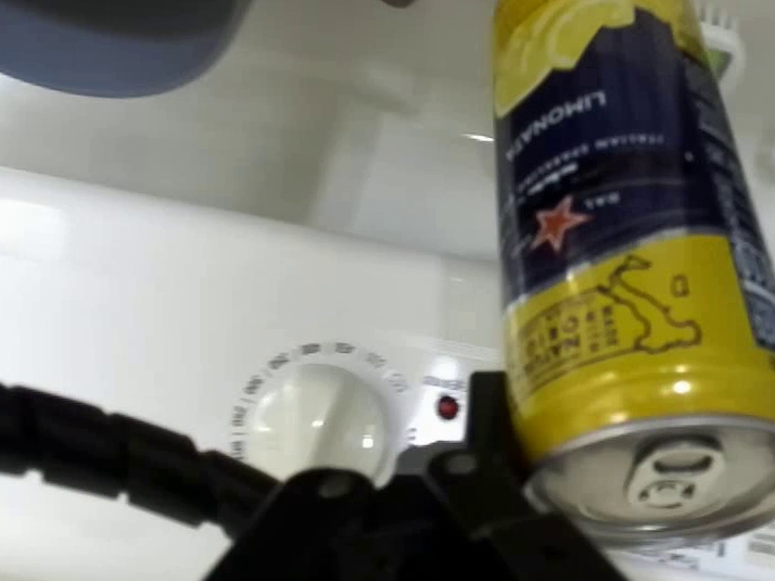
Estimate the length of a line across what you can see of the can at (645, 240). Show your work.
Actual size ≈ 5.1 cm
Edges: (502, 271), (755, 218)
Size in the image = √((755 − 502)² + (271 − 218)²) = 258 px
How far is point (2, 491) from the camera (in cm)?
30.9
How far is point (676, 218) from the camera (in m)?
0.148
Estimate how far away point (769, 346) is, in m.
0.139
